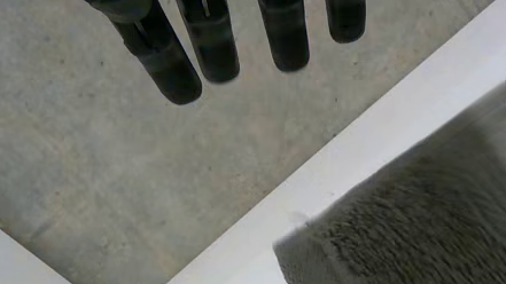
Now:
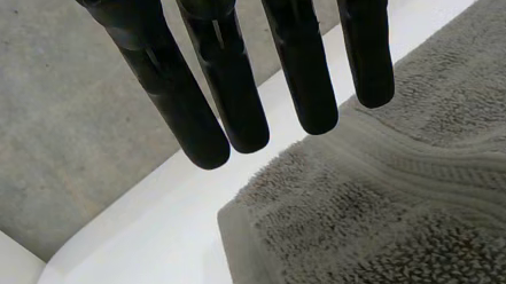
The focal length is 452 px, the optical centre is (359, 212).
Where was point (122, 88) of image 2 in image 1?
[204, 135]
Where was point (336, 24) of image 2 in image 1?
[433, 51]
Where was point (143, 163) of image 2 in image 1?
[226, 214]
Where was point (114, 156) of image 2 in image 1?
[195, 208]
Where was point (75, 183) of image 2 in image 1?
[156, 239]
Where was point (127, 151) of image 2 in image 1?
[209, 203]
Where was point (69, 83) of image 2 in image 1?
[151, 133]
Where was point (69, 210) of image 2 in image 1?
[150, 267]
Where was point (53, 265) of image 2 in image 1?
out of view
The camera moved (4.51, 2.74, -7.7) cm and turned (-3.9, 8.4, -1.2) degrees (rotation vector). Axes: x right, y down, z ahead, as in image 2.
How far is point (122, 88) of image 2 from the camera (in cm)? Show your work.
Match in image 1: (204, 135)
Lens distortion: small
Corrected for the turn = (204, 135) rotated by (3.9, -8.4, 1.2) degrees = (125, 92)
Disparity in y = 92 − 88 = 4 px, too small to triangulate
Estimated depth ≈ 54.3 cm
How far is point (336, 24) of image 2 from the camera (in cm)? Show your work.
Match in image 1: (433, 51)
Lens distortion: small
Corrected for the turn = (433, 51) rotated by (3.9, -8.4, 1.2) degrees = (371, 19)
Disparity in x = 371 − 336 = 35 px
Pixels from centre = 371 − 359 = 12 px
Depth = (focal length × move right − pixels from centre × move ahead) ÷ disparity = (452 × 4.51 − 12 × (-7.7)) ÷ 35 = (2038.52 − (-92.4)) ÷ 35 = 2130.92 ÷ 35 = 60.9 cm
